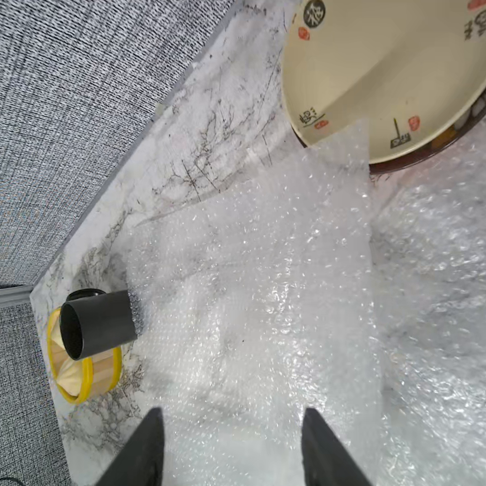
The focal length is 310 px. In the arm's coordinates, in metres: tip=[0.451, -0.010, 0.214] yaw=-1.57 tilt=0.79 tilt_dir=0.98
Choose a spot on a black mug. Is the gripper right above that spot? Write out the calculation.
Black mug: at (101, 329)
Going straight down, the gripper lands at: (393, 310)
Gap right in the image ~ -0.364 m
Gap up in the image ~ -0.070 m
Image right, in the arm's axes = (cos(yaw), sin(yaw)) = (cos(-1.57), sin(-1.57)) = (0.001, -1.000)
Image up, in the arm's axes = (-sin(yaw), cos(yaw)) = (1.000, 0.001)
Move = gap right * image right + gap up * image up = -0.364 * (0.001, -1.000) + (-0.070) * (1.000, 0.001) = (-0.070, 0.364) m
Target = tip + move = (0.451, -0.010) + (-0.070, 0.364) = (0.381, 0.354) m
Length of the move = sqrt((-0.070)**2 + 0.364**2) = 0.371 m
Lined up (within 0.02 m)? 0.371 >= 0.02, so no
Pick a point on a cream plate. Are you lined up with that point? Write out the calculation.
Cream plate: at (400, 64)
Going straight down, the gripper lands at: (393, 310)
Gap right in the image ~ 0.003 m
Gap up in the image ~ 0.174 m
Image right, in the arm's axes = (cos(yaw), sin(yaw)) = (cos(-1.57), sin(-1.57)) = (0.001, -1.000)
Image up, in the arm's axes = (-sin(yaw), cos(yaw)) = (1.000, 0.001)
Move = gap right * image right + gap up * image up = 0.003 * (0.001, -1.000) + 0.174 * (1.000, 0.001) = (0.174, -0.003) m
Target = tip + move = (0.451, -0.010) + (0.174, -0.003) = (0.625, -0.013) m
Length of the move = sqrt(0.174**2 + (-0.003)**2) = 0.174 m
Lined up (within 0.02 m)? 0.174 >= 0.02, so no
